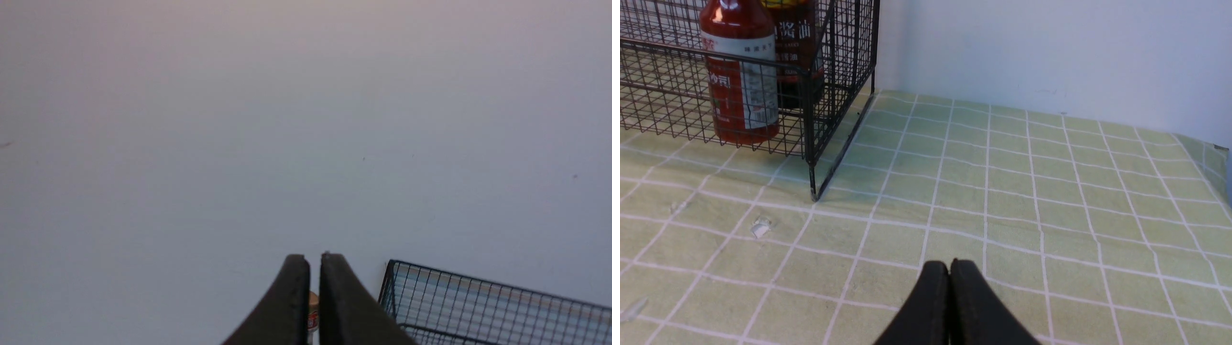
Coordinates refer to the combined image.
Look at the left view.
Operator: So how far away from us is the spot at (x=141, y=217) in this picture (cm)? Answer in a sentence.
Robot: Along the camera's viewing axis, the spot at (x=141, y=217) is 54.1 cm out.
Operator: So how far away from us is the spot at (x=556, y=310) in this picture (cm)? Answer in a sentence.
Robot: Along the camera's viewing axis, the spot at (x=556, y=310) is 56.5 cm out.
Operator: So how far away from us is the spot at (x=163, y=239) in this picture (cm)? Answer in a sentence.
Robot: Along the camera's viewing axis, the spot at (x=163, y=239) is 54.4 cm out.
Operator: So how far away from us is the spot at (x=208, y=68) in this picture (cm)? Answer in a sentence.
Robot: Along the camera's viewing axis, the spot at (x=208, y=68) is 52.4 cm out.
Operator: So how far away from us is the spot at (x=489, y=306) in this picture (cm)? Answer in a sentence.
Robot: Along the camera's viewing axis, the spot at (x=489, y=306) is 56.2 cm out.
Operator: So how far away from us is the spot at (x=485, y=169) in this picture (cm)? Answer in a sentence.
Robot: Along the camera's viewing axis, the spot at (x=485, y=169) is 54.7 cm out.
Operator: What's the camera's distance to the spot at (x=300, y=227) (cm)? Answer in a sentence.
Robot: By my estimate, the spot at (x=300, y=227) is 54.6 cm from the camera.
